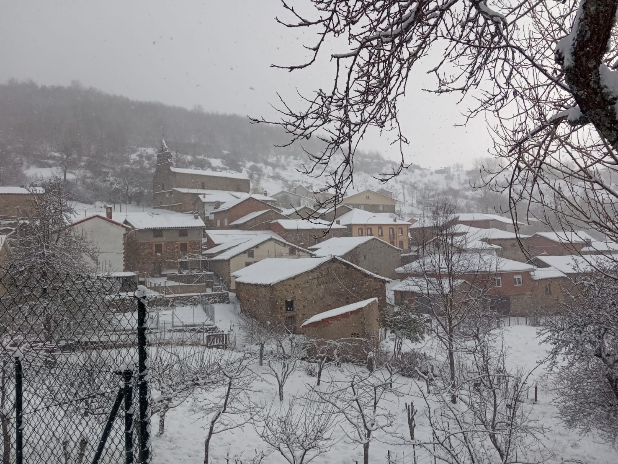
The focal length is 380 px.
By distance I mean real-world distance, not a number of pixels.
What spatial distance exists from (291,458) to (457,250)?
9.85m

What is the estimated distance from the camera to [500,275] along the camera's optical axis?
2413 cm

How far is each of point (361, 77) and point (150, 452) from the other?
136 inches

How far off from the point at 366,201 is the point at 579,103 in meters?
49.5

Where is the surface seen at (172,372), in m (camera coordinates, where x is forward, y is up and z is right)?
(9.08, -3.33, -3.22)

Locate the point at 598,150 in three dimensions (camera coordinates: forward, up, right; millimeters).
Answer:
(3080, 661, 2357)

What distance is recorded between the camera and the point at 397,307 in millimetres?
20151

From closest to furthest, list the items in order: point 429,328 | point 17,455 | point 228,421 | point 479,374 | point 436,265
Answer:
point 17,455 < point 479,374 < point 228,421 < point 429,328 < point 436,265

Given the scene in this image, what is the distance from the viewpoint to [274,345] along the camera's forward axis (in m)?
16.6

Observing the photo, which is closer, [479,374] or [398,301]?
[479,374]

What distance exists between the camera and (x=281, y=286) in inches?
709

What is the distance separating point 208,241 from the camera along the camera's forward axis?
1257 inches

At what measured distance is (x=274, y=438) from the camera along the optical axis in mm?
8047

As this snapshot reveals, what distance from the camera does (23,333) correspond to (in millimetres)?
5190

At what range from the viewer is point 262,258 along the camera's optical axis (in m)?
26.5

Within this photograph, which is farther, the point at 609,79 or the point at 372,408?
the point at 372,408

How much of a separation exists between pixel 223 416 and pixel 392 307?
13713 mm

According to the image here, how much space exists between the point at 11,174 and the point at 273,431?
58.1 m

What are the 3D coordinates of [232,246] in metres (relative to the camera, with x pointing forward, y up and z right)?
(28.76, -1.07, -5.77)

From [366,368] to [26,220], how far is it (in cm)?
1901

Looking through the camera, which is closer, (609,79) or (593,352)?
(609,79)

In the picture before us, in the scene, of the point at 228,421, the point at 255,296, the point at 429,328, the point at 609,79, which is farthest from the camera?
the point at 255,296

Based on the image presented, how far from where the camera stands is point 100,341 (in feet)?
13.8
